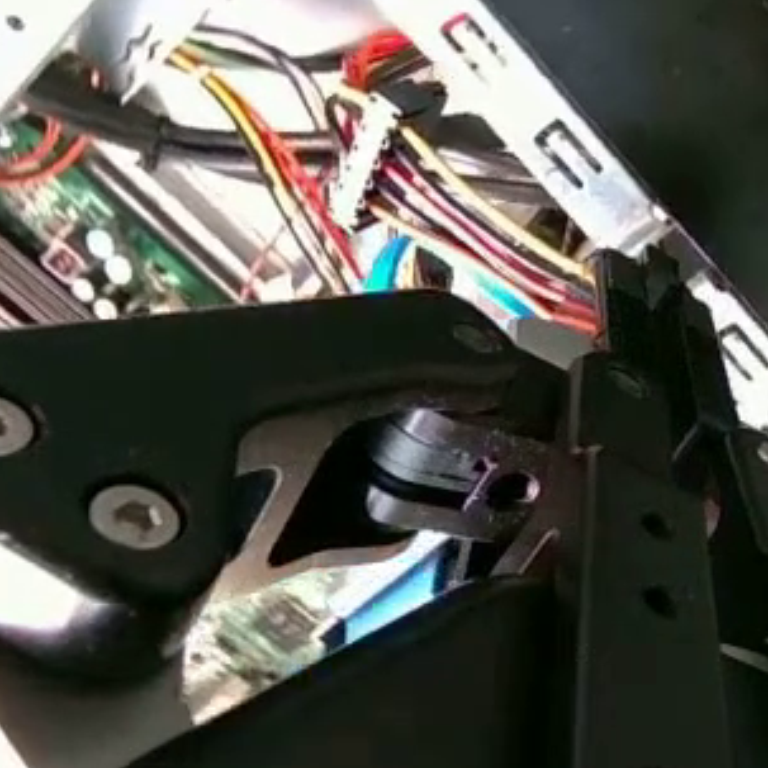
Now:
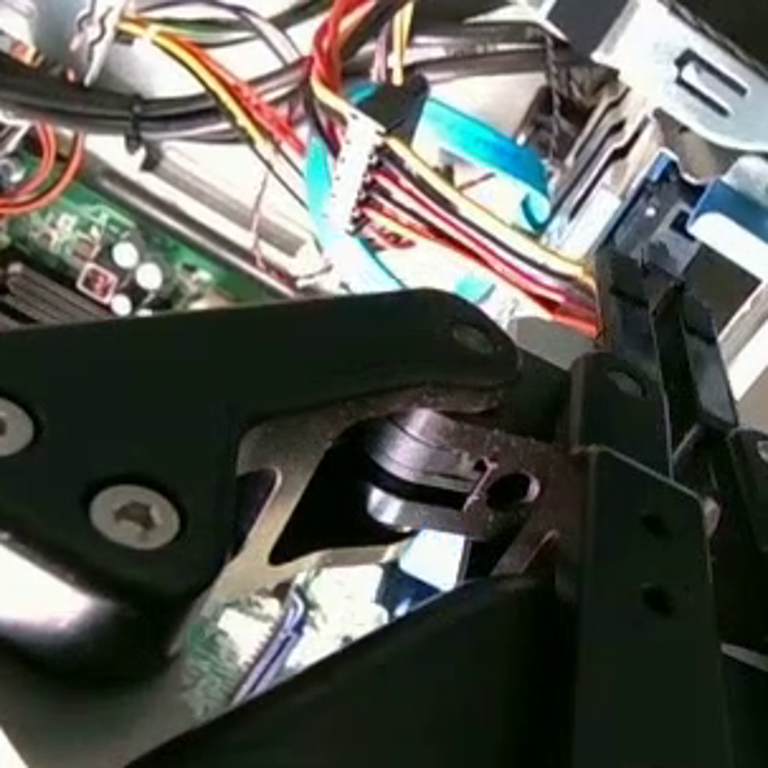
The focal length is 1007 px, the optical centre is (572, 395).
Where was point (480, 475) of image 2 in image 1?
moved
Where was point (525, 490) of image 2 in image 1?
moved
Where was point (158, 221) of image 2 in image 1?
[138, 215]
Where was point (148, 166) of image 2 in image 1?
[144, 164]
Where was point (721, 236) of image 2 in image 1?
hidden
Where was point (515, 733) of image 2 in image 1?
on the gripper
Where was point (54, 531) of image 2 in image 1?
on the gripper
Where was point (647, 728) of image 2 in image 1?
on the gripper
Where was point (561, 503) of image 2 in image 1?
on the gripper
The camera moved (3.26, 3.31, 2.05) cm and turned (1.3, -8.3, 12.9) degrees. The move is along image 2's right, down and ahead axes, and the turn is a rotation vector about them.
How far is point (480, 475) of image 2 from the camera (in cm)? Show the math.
In image 1: it moved, so can't triangulate
Depth ≈ 11.1 cm
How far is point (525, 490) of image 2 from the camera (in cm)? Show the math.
In image 1: it moved, so can't triangulate
Depth ≈ 11.3 cm
